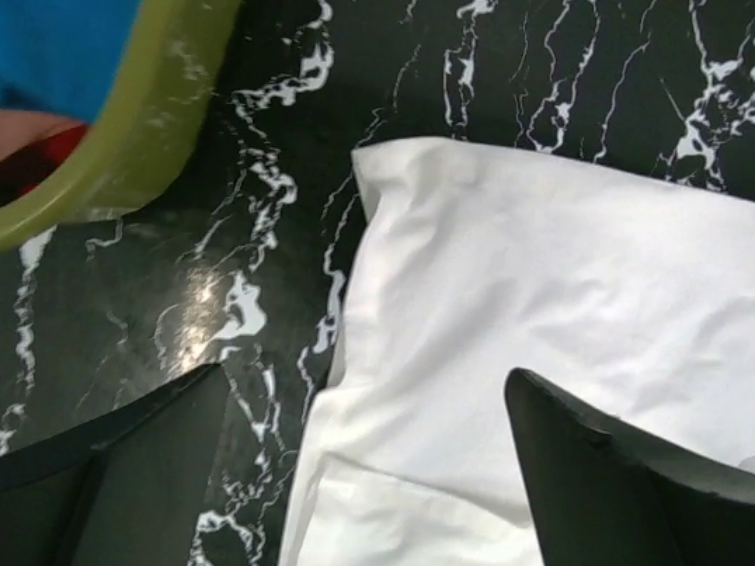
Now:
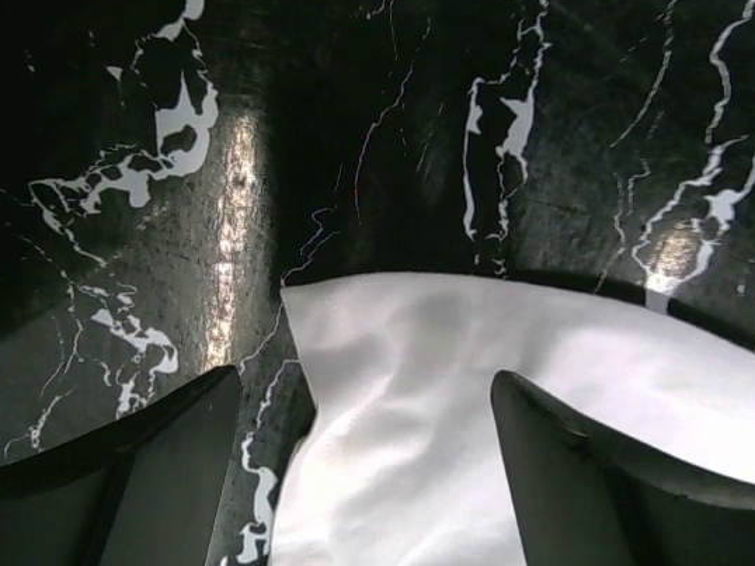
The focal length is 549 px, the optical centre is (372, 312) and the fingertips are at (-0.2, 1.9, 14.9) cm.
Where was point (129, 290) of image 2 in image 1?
[275, 151]
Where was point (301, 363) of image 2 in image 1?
[362, 194]
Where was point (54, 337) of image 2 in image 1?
[225, 180]
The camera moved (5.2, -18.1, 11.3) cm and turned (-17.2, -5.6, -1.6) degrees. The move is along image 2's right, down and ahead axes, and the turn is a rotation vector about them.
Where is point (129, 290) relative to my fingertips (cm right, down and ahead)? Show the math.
Match in image 1: (275, 151)
Lens distortion: small
With the camera's turn undone = (275, 151) rotated by (17.2, 5.6, 1.6) degrees = (327, -51)
Parallax in y = -51 - 290 = -341 px
Pixels from centre = -51 - 312 = -363 px
Depth = (focal length · move down - pixels from centre · move ahead) / parallax = (549 · (-18.1) - (-363) · 11.3) / (-341) = (-9936.9 - (-4101.9)) / (-341) = -5835 / (-341) = 17.1 cm
Right of the camera = (x - centre x) · depth / focal length = (129 - 372) · 17.1 / 549 = -7.6 cm
Down from the camera = (y - centre y) · depth / focal length = (290 - 312) · 17.1 / 549 = -0.7 cm
From the fingertips = (right, down, depth) - fingertips = (-7.6, -0.7, 17.1) - (-0.2, 1.9, 14.9) = (-7.4, -2.6, 2.2) cm
Between the fingers? no
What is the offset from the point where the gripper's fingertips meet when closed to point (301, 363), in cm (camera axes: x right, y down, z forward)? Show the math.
Match in image 1: (362, 194)
Lens distortion: small
With the camera's turn undone = (362, 194) rotated by (17.2, 5.6, 1.6) degrees = (424, 3)
Parallax in y = 3 - 363 = -360 px
Pixels from centre = 3 - 312 = -309 px
Depth = (focal length · move down - pixels from centre · move ahead) / parallax = (549 · (-18.1) - (-309) · 11.3) / (-360) = (-9936.9 - (-3491.7)) / (-360) = -6445.2 / (-360) = 17.9 cm
Right of the camera = (x - centre x) · depth / focal length = (301 - 372) · 17.9 / 549 = -2.3 cm
Down from the camera = (y - centre y) · depth / focal length = (363 - 312) · 17.9 / 549 = 1.7 cm
From the fingertips = (right, down, depth) - fingertips = (-2.3, 1.7, 17.9) - (-0.2, 1.9, 14.9) = (-2.1, -0.2, 3.0) cm
Between the fingers? no
